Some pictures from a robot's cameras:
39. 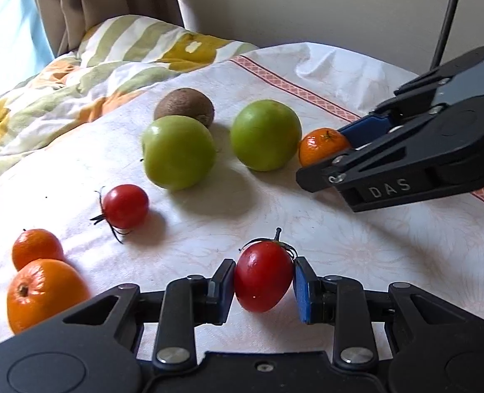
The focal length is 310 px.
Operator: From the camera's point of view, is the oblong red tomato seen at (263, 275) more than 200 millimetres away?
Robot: no
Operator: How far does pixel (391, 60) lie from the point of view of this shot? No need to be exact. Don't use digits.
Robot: six hundred eighty-four millimetres
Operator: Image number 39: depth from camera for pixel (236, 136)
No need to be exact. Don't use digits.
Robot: two hundred twenty-two millimetres
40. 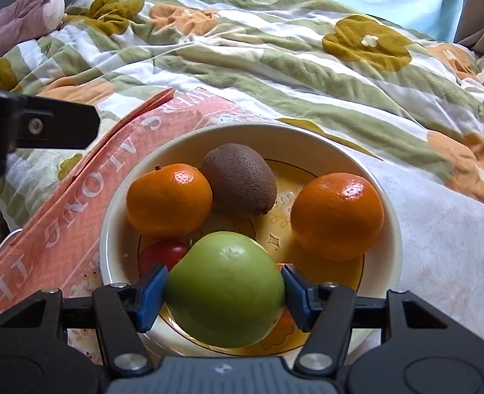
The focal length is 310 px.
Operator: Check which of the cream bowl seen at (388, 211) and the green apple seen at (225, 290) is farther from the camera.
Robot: the cream bowl
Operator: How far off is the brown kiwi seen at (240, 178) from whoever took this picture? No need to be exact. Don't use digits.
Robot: two hundred fifteen millimetres
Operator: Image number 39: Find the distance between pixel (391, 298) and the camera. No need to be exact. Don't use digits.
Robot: eighty-nine millimetres
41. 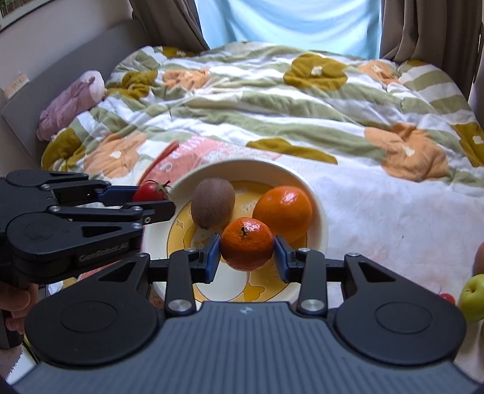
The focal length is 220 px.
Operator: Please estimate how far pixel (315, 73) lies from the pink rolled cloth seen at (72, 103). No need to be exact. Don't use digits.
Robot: one thousand forty-three millimetres
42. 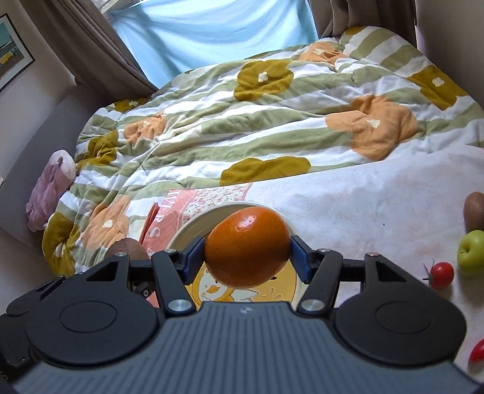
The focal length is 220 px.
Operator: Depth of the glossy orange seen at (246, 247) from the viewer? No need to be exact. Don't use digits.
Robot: one hundred fourteen millimetres
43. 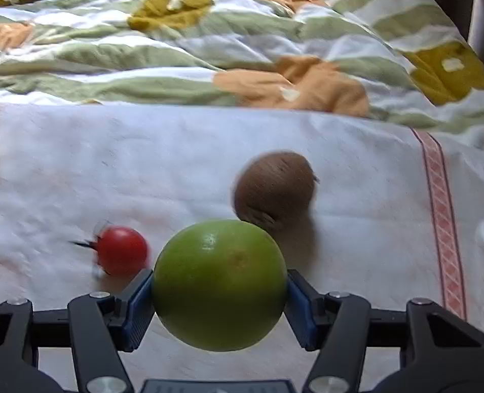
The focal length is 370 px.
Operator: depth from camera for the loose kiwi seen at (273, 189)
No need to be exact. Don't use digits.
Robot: two hundred twenty-four millimetres
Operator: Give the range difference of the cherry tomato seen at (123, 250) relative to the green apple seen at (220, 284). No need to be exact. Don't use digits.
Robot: one hundred five millimetres
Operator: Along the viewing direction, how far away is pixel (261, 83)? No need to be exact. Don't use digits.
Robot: six hundred sixty-four millimetres
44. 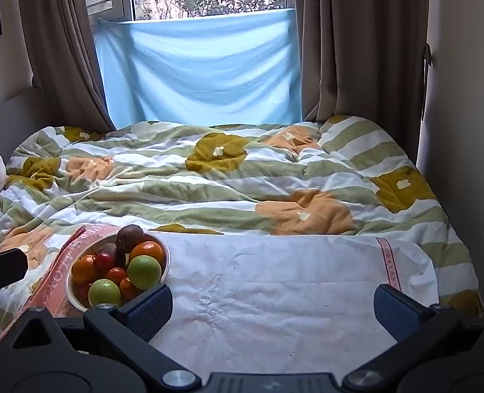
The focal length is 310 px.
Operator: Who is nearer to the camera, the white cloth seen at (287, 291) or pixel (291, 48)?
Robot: the white cloth seen at (287, 291)
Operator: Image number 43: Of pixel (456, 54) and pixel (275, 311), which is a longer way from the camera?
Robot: pixel (456, 54)
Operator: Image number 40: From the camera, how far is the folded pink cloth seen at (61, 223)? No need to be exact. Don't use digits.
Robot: two hundred thirty millimetres
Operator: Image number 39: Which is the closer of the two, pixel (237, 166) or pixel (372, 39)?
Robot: pixel (237, 166)
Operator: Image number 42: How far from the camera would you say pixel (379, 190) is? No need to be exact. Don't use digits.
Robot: two hundred seventy millimetres
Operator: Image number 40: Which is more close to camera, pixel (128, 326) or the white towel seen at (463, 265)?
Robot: pixel (128, 326)
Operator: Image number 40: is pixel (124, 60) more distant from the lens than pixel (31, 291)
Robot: yes
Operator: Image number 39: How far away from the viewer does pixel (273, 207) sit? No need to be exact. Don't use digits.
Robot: two hundred thirteen millimetres
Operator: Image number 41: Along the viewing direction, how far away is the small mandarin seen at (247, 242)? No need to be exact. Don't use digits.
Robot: one hundred twenty-four millimetres
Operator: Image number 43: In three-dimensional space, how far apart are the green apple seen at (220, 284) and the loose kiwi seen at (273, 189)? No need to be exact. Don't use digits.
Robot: one hundred eighteen millimetres
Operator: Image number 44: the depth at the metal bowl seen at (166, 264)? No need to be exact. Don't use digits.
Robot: five hundred four millimetres
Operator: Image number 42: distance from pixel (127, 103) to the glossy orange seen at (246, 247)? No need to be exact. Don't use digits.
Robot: one thousand four hundred seventy millimetres
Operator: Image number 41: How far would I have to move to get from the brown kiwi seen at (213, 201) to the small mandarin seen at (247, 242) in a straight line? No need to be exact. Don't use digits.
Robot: one hundred twenty-six millimetres
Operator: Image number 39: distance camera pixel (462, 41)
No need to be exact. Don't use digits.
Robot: five hundred twenty-one millimetres
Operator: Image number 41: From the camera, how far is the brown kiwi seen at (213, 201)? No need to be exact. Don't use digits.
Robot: two hundred forty-four millimetres
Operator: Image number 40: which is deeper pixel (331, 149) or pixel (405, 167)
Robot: pixel (405, 167)
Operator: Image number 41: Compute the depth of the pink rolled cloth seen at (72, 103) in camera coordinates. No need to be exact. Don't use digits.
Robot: seven hundred thirty-four millimetres
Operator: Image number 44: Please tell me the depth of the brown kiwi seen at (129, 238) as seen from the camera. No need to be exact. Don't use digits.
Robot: five hundred twenty-six millimetres
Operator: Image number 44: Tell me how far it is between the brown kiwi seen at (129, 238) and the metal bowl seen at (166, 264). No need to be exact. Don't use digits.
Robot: eighty-four millimetres
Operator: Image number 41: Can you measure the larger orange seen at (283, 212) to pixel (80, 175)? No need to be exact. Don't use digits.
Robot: one hundred ninety-three millimetres
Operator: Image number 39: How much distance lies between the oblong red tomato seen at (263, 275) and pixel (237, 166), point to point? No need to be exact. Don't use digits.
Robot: one hundred twenty-seven millimetres
